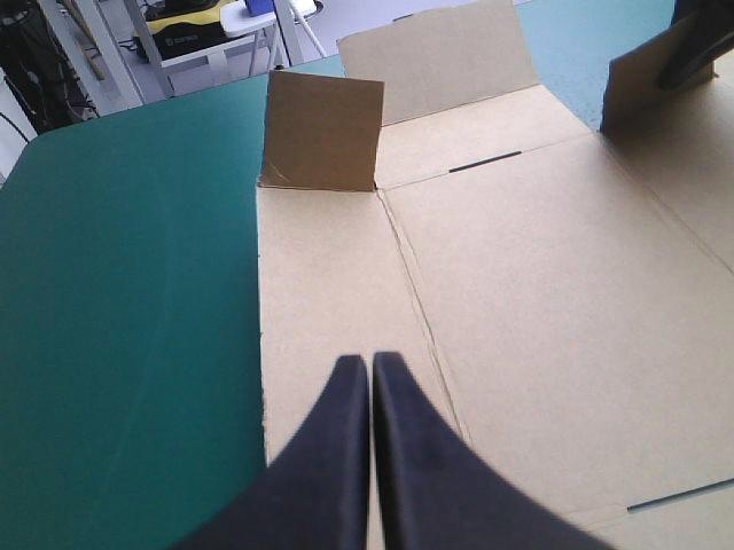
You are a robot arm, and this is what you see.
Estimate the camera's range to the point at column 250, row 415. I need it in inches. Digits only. 12.9
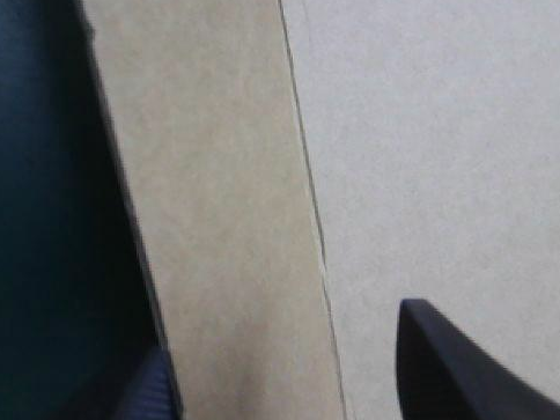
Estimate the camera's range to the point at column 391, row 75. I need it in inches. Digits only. 8.2
